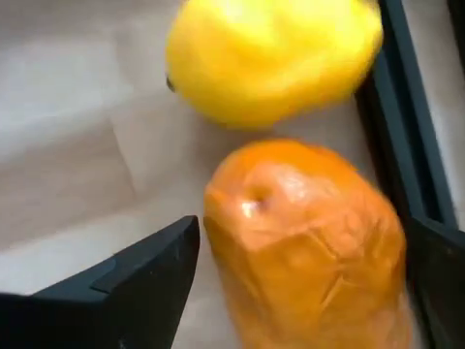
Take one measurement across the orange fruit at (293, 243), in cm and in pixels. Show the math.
Actual span ≈ 6.1 cm
Edges: (209, 243), (405, 243)
Span in the image = 405 − 209 = 196 px
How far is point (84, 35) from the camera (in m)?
0.12
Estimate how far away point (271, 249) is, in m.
0.08
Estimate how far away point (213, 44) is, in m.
0.09
